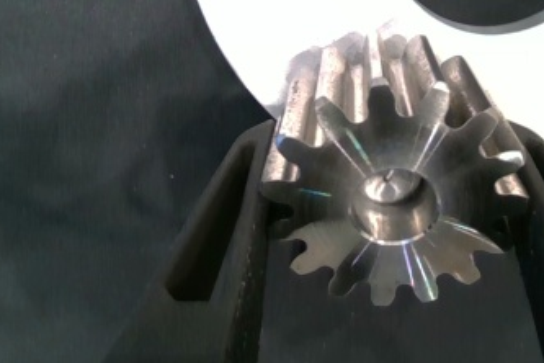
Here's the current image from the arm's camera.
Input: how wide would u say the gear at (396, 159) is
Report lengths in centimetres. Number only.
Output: 4.7
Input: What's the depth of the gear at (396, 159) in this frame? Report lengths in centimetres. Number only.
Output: 9.7
